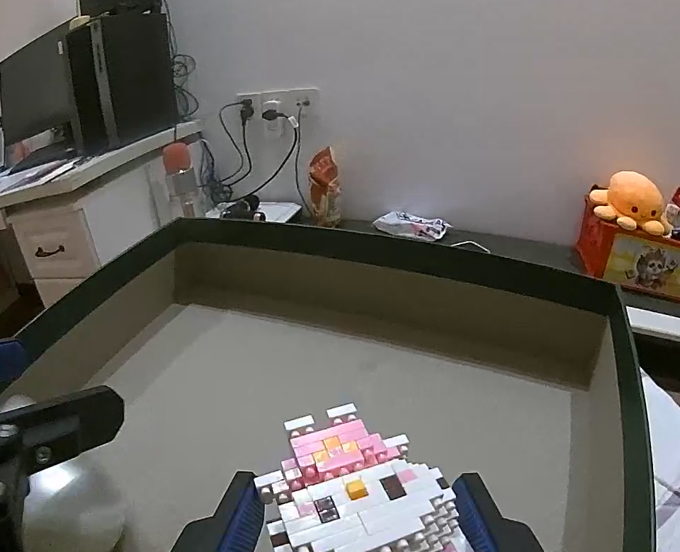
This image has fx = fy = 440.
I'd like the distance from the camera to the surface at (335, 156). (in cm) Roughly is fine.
It's roughly 118 cm from the lens.
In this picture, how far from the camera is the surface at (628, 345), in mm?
The surface at (628, 345) sits about 149 mm away.
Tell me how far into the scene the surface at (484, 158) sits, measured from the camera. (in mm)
Depth: 1063 mm.
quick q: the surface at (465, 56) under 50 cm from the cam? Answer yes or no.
No
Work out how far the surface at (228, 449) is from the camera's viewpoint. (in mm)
It's roughly 177 mm from the lens.
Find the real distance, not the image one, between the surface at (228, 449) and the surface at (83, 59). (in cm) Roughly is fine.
roughly 109 cm
